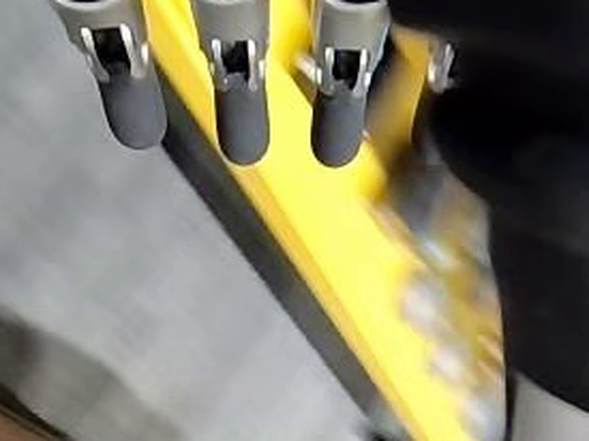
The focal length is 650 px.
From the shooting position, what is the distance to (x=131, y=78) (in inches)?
6.08

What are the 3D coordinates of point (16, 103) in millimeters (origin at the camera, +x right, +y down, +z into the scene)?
(-257, -104, 635)

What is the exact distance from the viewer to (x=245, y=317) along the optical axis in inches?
33.95

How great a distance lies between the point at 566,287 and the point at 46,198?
650mm

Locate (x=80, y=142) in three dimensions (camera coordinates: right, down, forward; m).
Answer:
(-0.215, -0.075, 0.680)

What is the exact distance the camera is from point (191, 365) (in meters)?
0.798

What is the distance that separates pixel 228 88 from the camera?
160 millimetres

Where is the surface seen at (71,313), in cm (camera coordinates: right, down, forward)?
(-23.2, 9.9, 67.8)

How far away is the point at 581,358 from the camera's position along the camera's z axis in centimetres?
7.1

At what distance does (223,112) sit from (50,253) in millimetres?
547

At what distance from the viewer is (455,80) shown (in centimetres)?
6.8

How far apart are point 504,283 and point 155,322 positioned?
71.3cm

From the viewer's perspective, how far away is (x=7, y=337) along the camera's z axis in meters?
0.631

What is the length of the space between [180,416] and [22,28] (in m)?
0.457

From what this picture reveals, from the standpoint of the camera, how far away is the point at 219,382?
0.835m

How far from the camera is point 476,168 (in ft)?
0.215

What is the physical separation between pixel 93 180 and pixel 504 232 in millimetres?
663
